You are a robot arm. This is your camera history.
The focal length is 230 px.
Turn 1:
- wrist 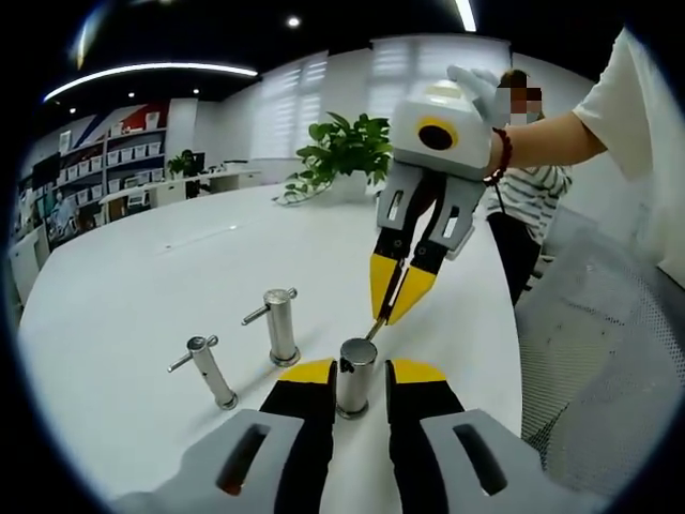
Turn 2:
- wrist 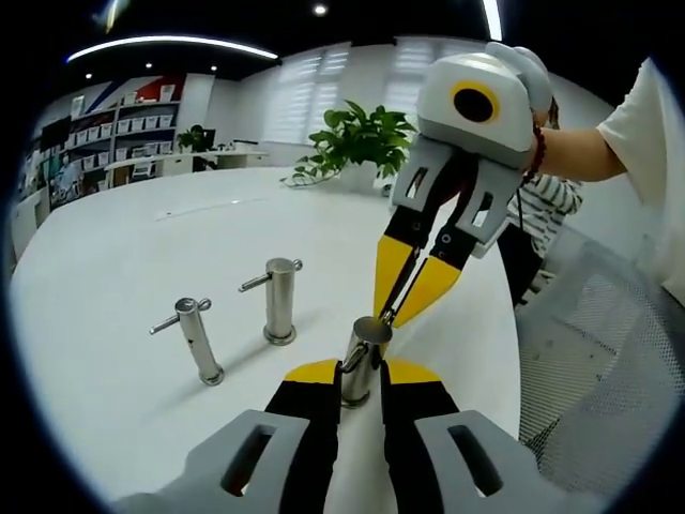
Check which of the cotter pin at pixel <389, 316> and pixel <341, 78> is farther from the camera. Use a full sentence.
Of the pair the cotter pin at pixel <389, 316> and pixel <341, 78>, the one farther out is pixel <341, 78>.
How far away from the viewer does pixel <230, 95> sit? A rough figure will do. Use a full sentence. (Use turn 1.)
The estimated depth of pixel <230, 95> from the camera is 352 cm.
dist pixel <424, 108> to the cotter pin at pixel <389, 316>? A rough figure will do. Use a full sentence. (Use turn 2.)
From pixel <424, 108> to the cotter pin at pixel <389, 316> it is 13 cm.
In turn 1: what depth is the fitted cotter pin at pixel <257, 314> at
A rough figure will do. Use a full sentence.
The fitted cotter pin at pixel <257, 314> lies at roughly 14 cm from the camera.
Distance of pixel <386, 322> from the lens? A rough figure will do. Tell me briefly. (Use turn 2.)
Pixel <386, 322> is at a depth of 12 cm.
